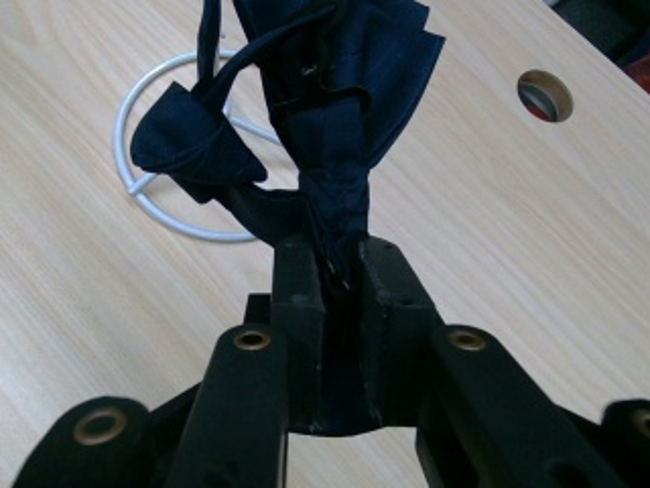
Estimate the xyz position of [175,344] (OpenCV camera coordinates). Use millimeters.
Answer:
(-82, 55, 238)

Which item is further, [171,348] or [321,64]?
[171,348]

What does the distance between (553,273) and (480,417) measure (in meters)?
0.292

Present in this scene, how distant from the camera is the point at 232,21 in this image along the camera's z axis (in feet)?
1.023

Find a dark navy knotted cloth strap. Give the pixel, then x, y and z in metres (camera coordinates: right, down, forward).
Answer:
[332, 112], at (0.001, -0.028, 0.095)

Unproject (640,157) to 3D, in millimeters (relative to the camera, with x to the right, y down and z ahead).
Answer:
(252, -69, 370)

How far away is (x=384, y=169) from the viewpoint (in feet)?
1.004

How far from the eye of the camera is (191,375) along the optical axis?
235 mm

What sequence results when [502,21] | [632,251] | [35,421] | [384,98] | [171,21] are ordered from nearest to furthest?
[384,98], [35,421], [171,21], [632,251], [502,21]

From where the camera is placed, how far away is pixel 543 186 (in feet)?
1.103

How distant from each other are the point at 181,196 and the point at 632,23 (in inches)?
56.95

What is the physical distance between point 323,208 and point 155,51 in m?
0.254

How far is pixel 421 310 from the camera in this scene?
7.6 cm

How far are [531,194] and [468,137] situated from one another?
0.201 ft

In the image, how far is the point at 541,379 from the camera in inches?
11.32

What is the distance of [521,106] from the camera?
0.355 m

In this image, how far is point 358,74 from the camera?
9.6 cm
